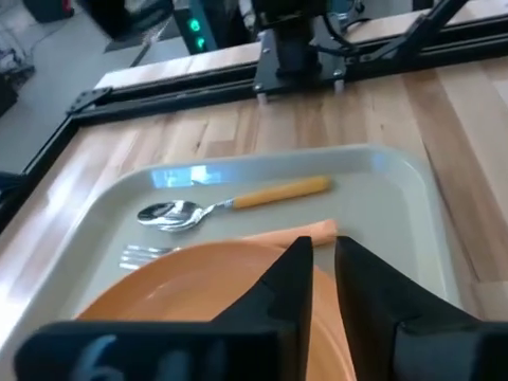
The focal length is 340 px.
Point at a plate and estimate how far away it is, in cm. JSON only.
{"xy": [181, 290], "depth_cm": 28.6}
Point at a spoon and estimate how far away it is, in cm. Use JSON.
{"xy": [171, 216], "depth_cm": 35.2}
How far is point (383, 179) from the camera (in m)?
0.34
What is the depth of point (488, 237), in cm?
27.3
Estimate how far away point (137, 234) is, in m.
0.36
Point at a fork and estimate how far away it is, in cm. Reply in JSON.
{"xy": [139, 255], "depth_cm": 33.6}
